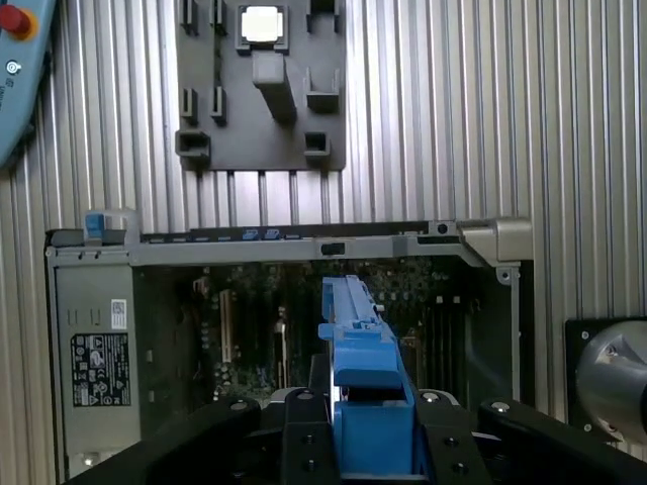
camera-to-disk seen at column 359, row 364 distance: 0.12 m
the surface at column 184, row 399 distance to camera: 0.46 m
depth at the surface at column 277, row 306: 0.50 m
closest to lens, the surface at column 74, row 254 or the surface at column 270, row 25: the surface at column 74, row 254
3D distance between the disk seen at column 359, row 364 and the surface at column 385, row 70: 0.48 m
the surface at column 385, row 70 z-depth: 0.51 m
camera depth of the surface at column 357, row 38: 0.51 m
